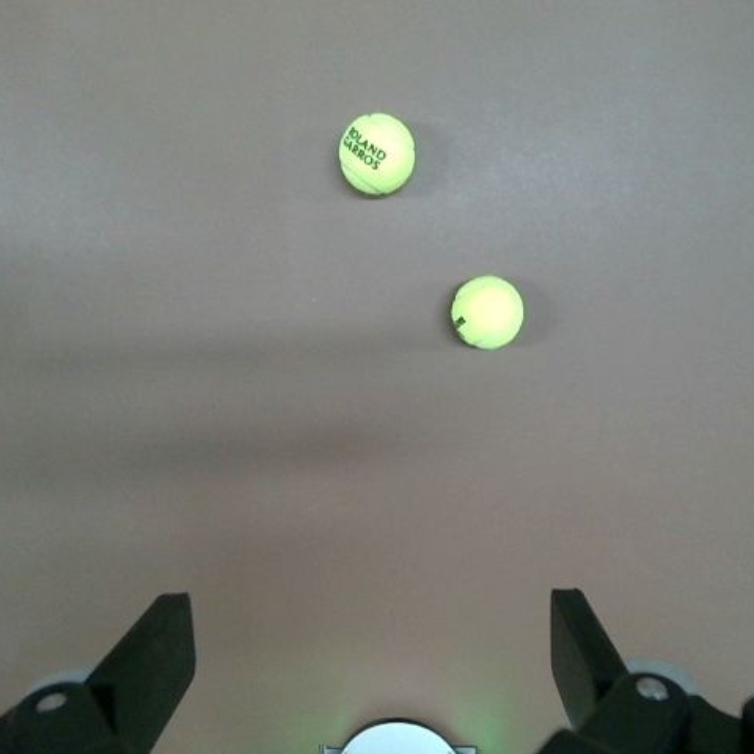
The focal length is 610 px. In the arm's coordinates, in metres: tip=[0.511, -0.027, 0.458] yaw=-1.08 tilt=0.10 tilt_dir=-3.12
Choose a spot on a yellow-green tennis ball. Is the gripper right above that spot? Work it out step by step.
Yellow-green tennis ball: at (374, 148)
Going straight down, the gripper lands at: (416, 346)
Gap right in the image ≈ -0.034 m
Gap up in the image ≈ 0.181 m
Image right, in the arm's axes = (cos(yaw), sin(yaw)) = (cos(-1.08), sin(-1.08)) = (0.471, -0.882)
Image up, in the arm's axes = (-sin(yaw), cos(yaw)) = (0.882, 0.471)
Move = gap right × image right + gap up × image up = -0.034 × (0.471, -0.882) + 0.181 × (0.882, 0.471) = (0.144, 0.115) m
Target = tip + move = (0.511, -0.027) + (0.144, 0.115) = (0.655, 0.088) m
Distance to move = √(0.144² + 0.115²) = 0.184 m
Lined up (within 0.02 m)? 0.184 ≥ 0.02, so no
